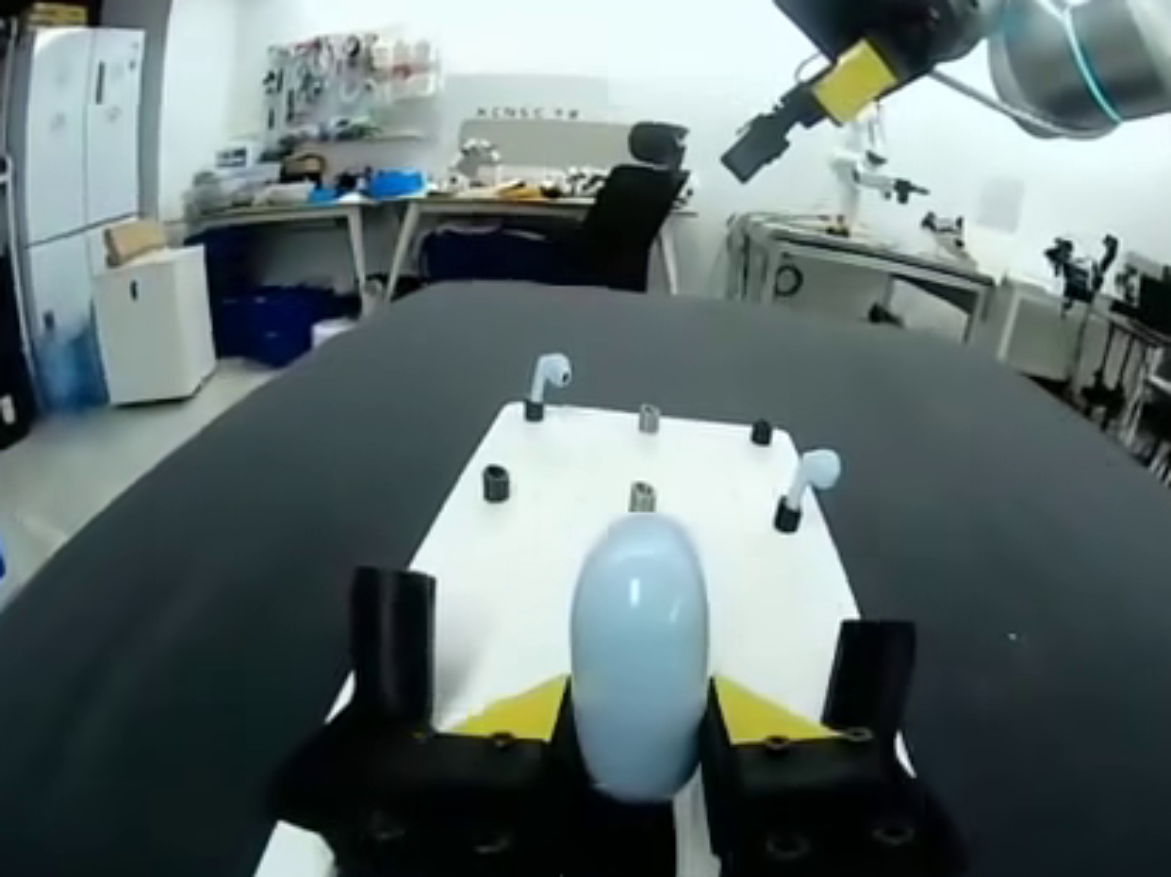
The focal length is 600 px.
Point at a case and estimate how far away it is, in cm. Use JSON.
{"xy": [640, 643], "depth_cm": 9.2}
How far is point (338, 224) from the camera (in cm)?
268.3
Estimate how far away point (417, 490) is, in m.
0.253
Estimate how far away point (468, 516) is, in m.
0.227
